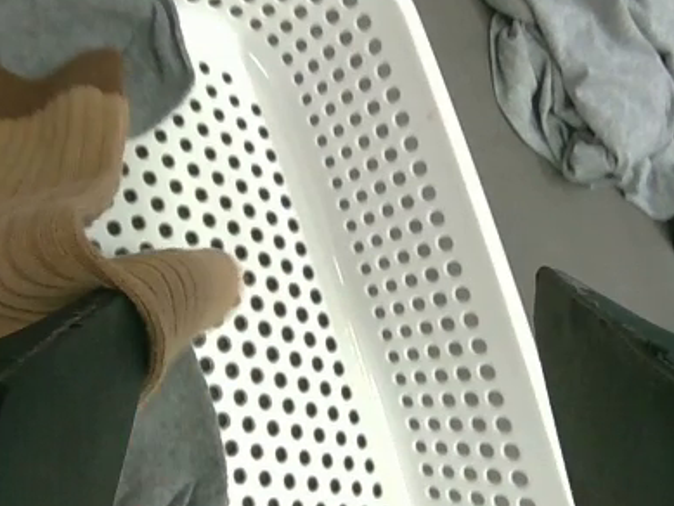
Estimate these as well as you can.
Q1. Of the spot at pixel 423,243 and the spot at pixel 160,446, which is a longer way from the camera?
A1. The spot at pixel 423,243.

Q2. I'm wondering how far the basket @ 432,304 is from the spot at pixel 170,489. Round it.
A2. About 13 centimetres.

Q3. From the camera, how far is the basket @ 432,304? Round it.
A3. About 31 centimetres.

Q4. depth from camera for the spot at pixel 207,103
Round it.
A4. About 32 centimetres.

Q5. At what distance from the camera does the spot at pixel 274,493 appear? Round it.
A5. About 30 centimetres.

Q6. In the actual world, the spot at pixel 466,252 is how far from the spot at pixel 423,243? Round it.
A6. About 2 centimetres.

